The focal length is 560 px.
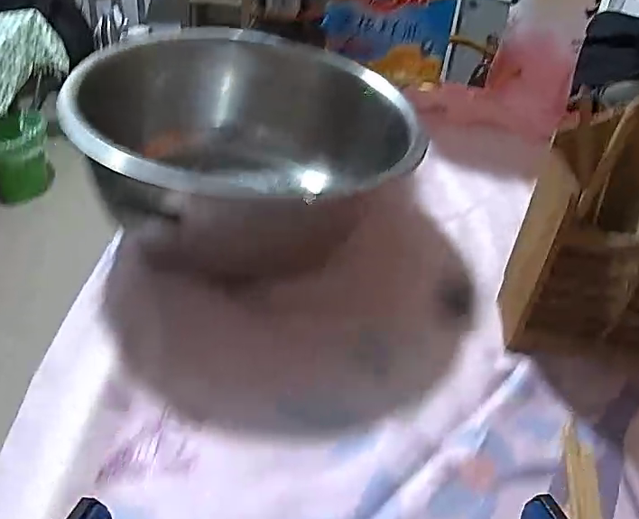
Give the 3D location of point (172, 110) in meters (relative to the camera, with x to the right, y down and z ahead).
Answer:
(-0.132, -0.140, 0.487)

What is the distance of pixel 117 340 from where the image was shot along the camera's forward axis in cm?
35.1

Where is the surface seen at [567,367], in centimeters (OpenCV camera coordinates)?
(18.5, 7.6, 38.0)

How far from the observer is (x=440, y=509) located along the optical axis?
11.39 inches

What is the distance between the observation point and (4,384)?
3.845 feet

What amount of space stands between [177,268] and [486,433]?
242mm

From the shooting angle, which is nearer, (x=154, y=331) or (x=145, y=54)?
(x=154, y=331)

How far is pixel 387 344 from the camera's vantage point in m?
0.381

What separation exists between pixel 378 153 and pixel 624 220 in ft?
0.670

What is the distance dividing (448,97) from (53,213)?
56.94 inches

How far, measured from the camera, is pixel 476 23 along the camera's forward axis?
237.9 cm

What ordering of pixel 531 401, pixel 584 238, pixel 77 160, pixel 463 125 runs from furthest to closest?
1. pixel 77 160
2. pixel 463 125
3. pixel 531 401
4. pixel 584 238

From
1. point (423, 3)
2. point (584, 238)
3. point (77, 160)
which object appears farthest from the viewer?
point (77, 160)

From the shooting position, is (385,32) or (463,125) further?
(463,125)

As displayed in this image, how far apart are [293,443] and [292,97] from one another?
12.88 inches

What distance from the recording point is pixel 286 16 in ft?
1.651

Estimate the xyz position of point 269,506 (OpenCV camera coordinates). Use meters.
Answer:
(-0.028, 0.134, 0.282)

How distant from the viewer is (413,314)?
406 millimetres

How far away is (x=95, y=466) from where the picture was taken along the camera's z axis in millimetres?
283

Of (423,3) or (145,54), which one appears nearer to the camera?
(145,54)

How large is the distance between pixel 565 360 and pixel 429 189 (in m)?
0.226

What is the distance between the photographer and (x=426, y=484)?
0.302m

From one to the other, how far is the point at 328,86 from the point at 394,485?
13.98 inches
